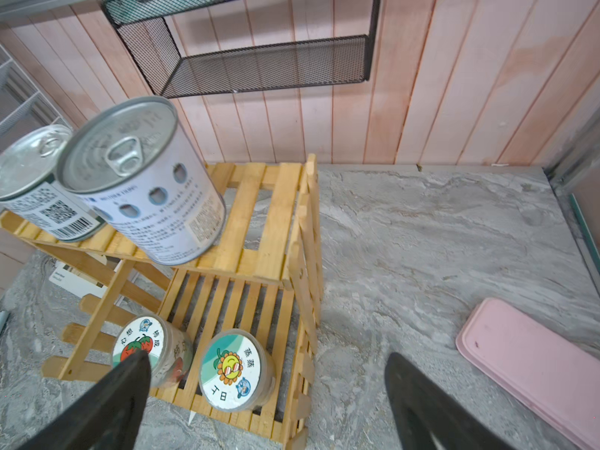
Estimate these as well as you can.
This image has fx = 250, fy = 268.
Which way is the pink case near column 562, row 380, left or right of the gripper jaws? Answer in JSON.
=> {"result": "right"}
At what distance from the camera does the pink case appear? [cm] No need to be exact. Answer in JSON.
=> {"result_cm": 30}
